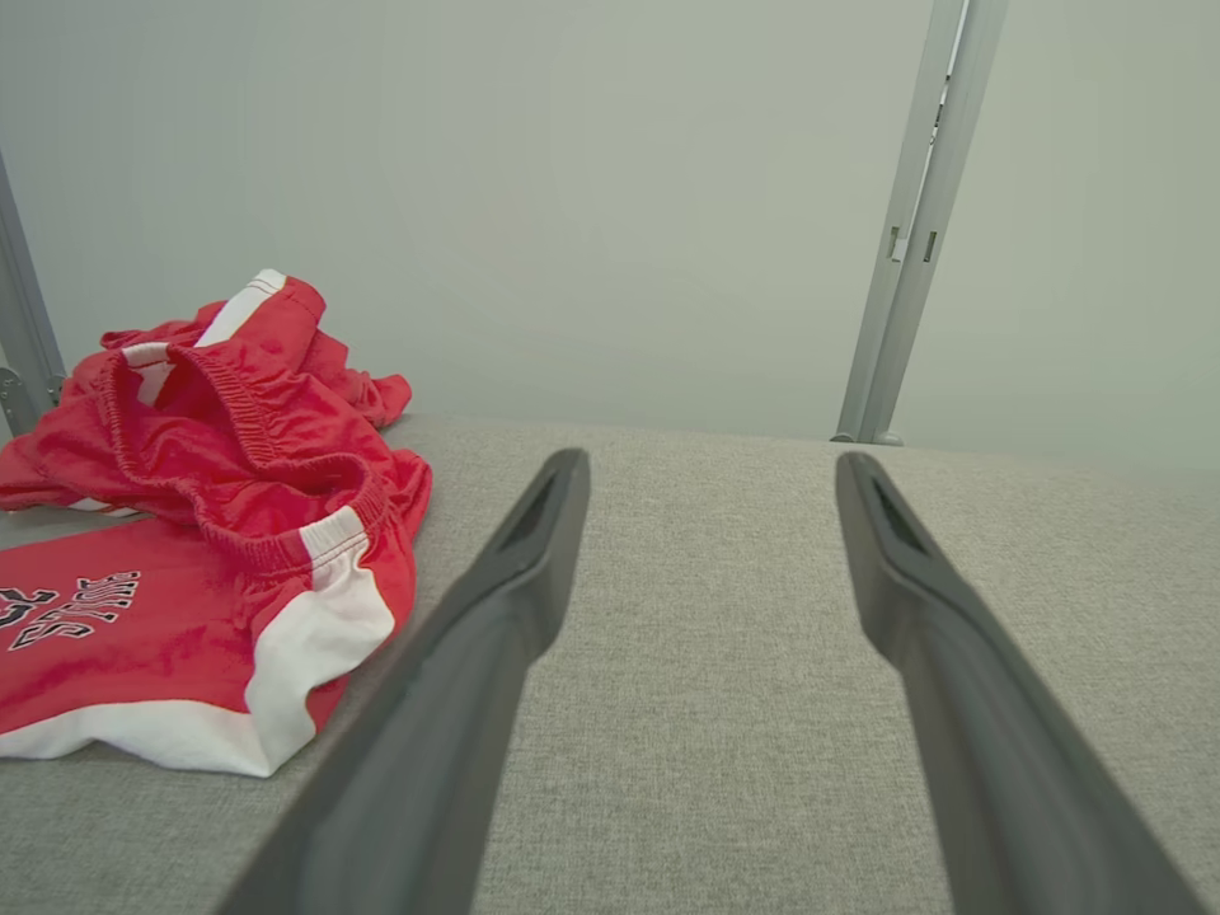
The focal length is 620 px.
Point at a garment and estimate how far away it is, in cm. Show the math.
Position in the image: (178, 534)
Opposite edges: (19, 758), (349, 368)
Span in the image = sqrt((349 - 19)^2 + (758 - 368)^2) = 511 px
True span: about 24.7 cm
Depth = focal length * true span / span in the image = 620 * 24.7 / 511 = 30.0 cm
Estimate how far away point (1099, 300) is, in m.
0.75
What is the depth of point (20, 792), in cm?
19.3
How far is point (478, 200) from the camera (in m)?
0.67
